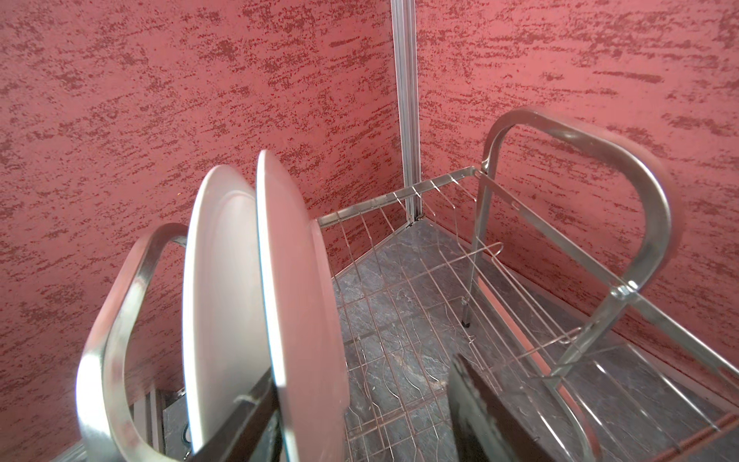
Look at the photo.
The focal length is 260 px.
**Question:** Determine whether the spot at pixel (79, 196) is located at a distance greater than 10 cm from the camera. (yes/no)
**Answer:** yes

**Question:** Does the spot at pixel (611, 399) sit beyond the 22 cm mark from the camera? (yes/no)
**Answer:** yes

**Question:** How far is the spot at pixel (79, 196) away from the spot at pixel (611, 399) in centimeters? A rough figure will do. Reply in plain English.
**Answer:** It's about 81 cm.

